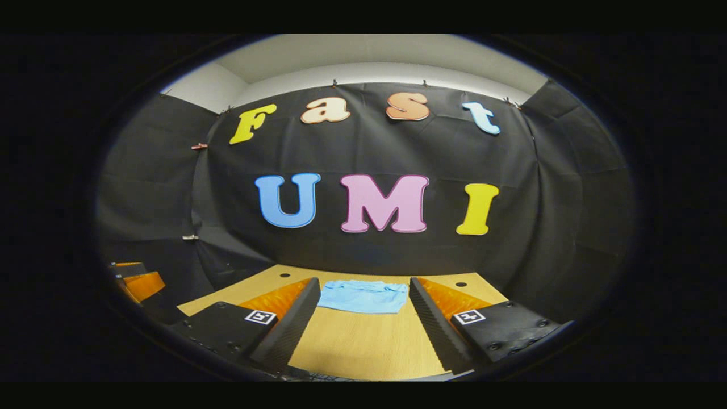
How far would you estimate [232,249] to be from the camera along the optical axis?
2.319 ft

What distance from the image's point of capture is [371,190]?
703mm

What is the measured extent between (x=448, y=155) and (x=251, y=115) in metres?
1.011

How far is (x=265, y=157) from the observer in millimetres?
671

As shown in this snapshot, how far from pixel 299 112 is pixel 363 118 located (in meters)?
0.324

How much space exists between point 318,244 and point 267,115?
83.1cm

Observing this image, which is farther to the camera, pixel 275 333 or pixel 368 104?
pixel 368 104

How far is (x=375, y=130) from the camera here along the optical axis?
62.8 centimetres

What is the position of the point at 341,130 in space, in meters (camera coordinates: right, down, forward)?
(-0.097, -0.423, 0.639)

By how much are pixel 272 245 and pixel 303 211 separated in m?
0.284

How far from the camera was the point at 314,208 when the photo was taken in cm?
75.2

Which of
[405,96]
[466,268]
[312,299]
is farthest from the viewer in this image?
[466,268]

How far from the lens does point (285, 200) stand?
746 mm

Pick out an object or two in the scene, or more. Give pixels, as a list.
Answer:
- table (358, 346)
- shirt (363, 296)

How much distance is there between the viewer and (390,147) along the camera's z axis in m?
0.646

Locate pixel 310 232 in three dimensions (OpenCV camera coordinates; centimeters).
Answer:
(-25.1, 7.4, 79.0)

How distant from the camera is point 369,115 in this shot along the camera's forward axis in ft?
1.989

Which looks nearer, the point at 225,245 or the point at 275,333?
the point at 275,333
